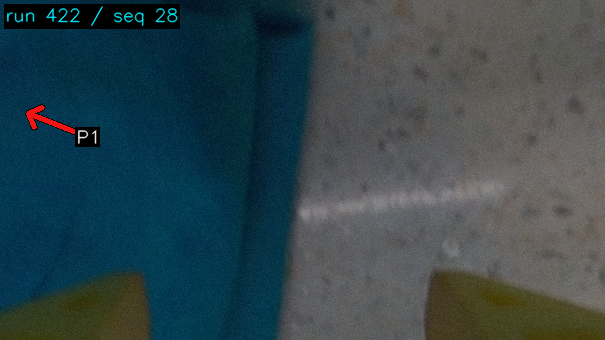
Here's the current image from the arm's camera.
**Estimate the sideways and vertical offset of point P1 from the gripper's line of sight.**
left: 0.058 m; up: 0.011 m

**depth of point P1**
approximately 0.128 m

